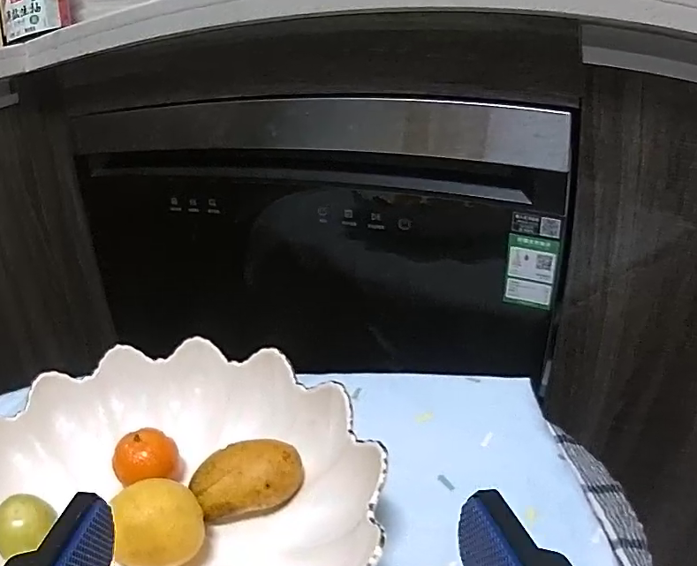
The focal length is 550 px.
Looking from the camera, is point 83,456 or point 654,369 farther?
point 654,369

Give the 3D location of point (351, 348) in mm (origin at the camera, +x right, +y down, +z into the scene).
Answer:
(3, 70, 586)

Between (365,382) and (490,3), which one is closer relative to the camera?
(490,3)

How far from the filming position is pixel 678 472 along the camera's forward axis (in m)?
0.47

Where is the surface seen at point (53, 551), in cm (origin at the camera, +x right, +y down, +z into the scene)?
(-5.3, 4.8, 7.9)

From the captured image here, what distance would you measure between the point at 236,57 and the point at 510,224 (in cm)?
29.8

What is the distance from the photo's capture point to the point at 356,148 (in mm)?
483

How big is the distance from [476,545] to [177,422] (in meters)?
0.32

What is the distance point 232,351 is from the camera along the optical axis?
66.9 centimetres

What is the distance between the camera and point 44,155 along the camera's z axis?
0.64m

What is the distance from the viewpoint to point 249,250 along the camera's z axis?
58.6 cm

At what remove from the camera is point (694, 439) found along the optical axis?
0.44 metres

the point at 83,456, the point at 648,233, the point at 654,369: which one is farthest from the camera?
the point at 654,369

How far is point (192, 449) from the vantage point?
0.37 metres

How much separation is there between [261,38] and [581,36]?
28.3cm

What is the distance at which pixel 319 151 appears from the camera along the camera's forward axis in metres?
0.50

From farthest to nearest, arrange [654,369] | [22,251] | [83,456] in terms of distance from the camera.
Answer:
[22,251]
[654,369]
[83,456]

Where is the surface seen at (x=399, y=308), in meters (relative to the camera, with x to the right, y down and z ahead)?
(0.051, 0.025, 0.539)

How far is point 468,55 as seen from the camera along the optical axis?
0.41 meters

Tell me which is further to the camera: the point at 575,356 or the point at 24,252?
the point at 24,252

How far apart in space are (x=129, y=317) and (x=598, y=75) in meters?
0.66

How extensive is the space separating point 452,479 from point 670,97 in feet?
1.09

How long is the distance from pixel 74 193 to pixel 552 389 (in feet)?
2.08
